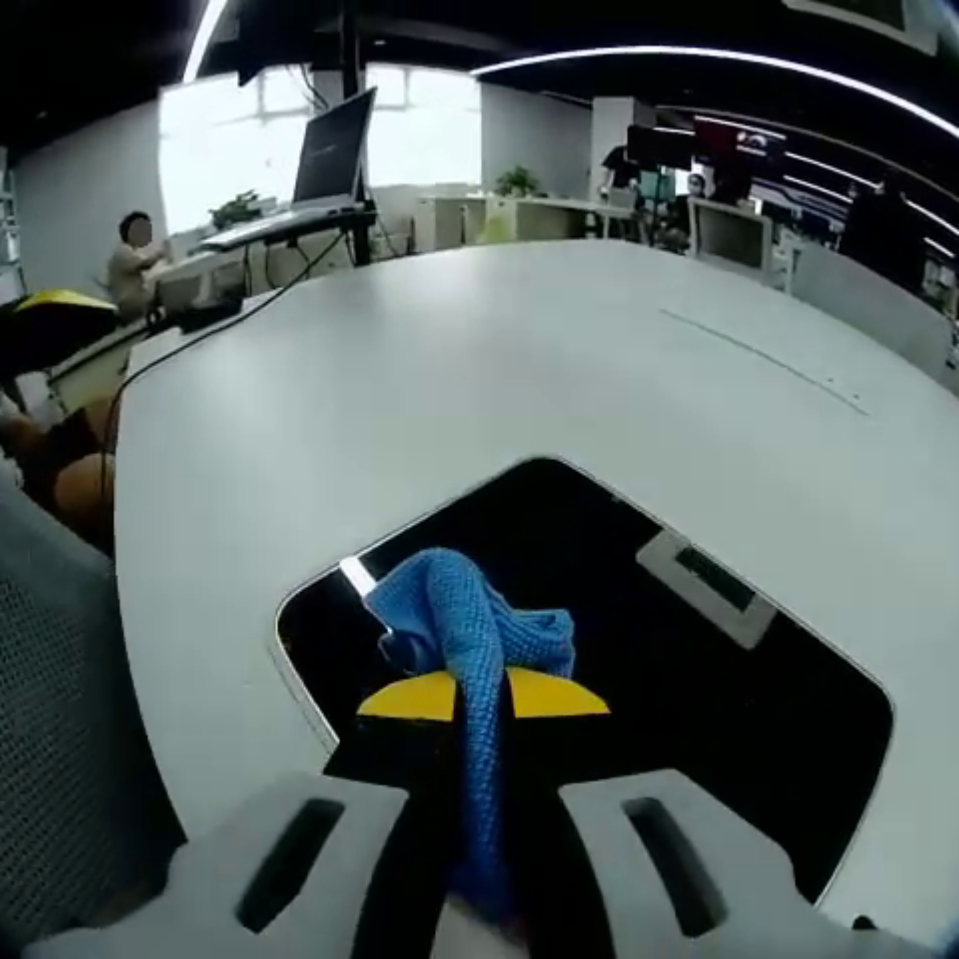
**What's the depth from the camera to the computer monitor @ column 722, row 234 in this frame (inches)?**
From the lens, the computer monitor @ column 722, row 234 is about 57 inches away.

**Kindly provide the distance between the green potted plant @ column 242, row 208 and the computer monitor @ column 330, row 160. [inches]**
Measured in 3D, the distance from the green potted plant @ column 242, row 208 to the computer monitor @ column 330, row 160 is 83 inches.

